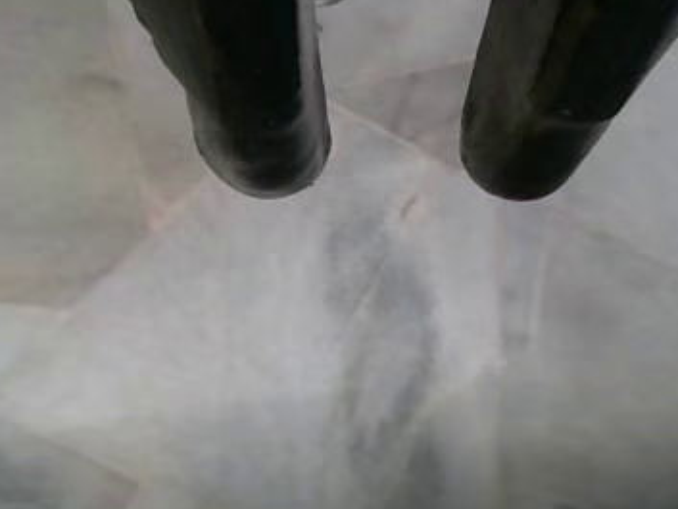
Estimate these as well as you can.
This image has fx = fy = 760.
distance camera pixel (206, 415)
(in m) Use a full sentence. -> The camera is separated from pixel (206, 415) by 0.609 m.
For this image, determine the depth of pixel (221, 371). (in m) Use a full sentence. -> Pixel (221, 371) appears at a camera distance of 0.608 m.
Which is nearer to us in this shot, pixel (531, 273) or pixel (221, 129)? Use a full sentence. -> Between pixel (531, 273) and pixel (221, 129), the one that comes first in depth is pixel (221, 129).
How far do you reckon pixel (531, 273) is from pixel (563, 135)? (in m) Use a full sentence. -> A straight line from pixel (531, 273) to pixel (563, 135) would be 0.589 m long.
